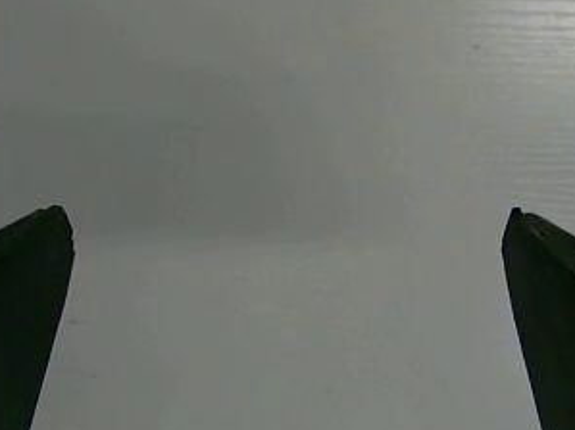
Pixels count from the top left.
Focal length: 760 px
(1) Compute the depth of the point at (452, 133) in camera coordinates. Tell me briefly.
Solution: The point at (452, 133) has a depth from the camera of 26.7 cm.
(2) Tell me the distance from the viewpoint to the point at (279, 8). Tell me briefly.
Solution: The depth of the point at (279, 8) is 26.0 cm.
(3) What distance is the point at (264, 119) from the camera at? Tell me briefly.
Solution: In this image, the depth of the point at (264, 119) is roughly 27.3 cm.
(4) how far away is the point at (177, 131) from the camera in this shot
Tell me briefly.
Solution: Looking through the camera, the point at (177, 131) is about 27.8 cm away.
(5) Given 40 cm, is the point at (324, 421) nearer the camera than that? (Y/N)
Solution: Y
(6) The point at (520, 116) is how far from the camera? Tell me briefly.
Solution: The point at (520, 116) appears at a camera distance of 26.3 cm.
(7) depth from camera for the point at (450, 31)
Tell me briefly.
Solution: Seen from the camera, the point at (450, 31) lies at a depth of 25.6 cm.
